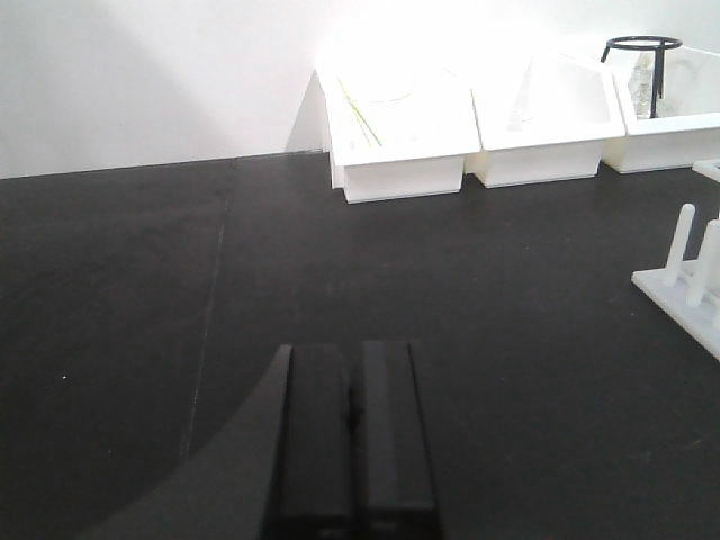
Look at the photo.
1. How much distance separates the camera from the point at (x=514, y=189)? [cm] Digits only.
62.0
2. Compute the norm of the vector from the point at (x=525, y=302) to the point at (x=219, y=113). [cm] Digits only.
51.1
3. Please verify whether the lens is less than 80 cm from the point at (x=525, y=302). Write 1 for yes and 0 for no.
1
4. The point at (x=534, y=263) — depth? [cm] Digits only.
47.8
5. What's the range from the camera to the point at (x=350, y=33)? [cm] Digits only.
73.2
6. How far away does the point at (x=219, y=113) sit from the point where this was shot? [cm] Digits only.
76.1
